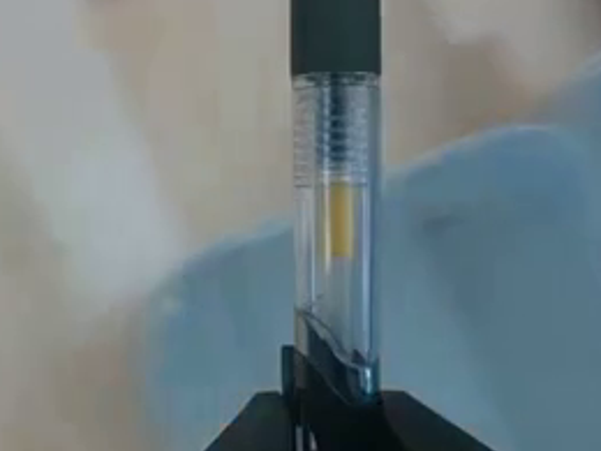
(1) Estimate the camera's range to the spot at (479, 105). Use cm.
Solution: ~31.6 cm
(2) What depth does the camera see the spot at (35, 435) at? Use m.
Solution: ~0.231 m
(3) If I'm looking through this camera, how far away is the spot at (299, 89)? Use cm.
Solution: ~10.0 cm
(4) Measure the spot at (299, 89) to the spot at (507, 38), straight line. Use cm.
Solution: ~25.0 cm
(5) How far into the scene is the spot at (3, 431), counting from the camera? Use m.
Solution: ~0.227 m
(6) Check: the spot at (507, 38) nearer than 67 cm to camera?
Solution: yep
